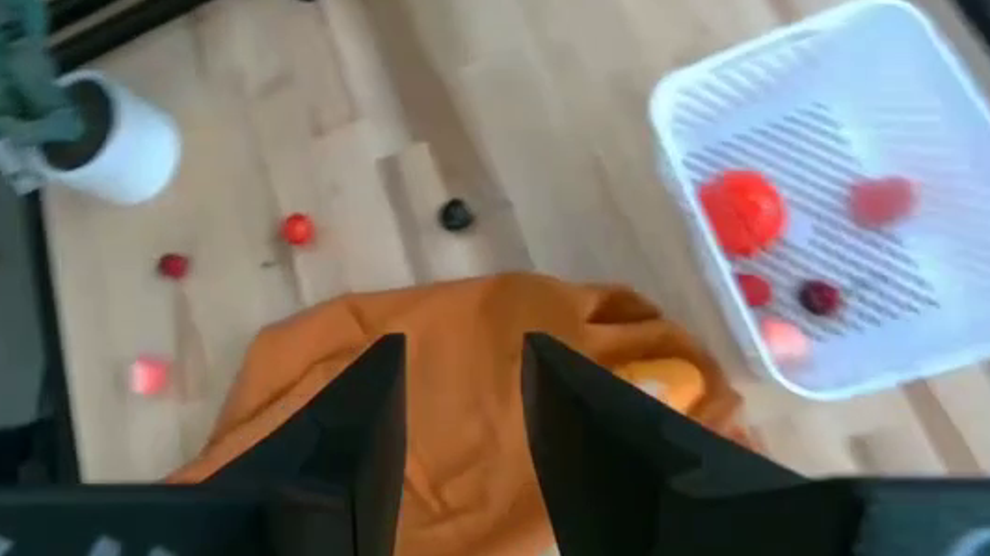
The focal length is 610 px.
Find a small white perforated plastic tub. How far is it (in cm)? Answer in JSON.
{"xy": [840, 103], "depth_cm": 39.1}
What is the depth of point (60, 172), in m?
0.471
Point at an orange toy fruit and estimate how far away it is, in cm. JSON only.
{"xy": [741, 198], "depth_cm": 35.8}
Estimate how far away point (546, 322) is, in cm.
40.1
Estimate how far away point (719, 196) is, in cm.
36.3
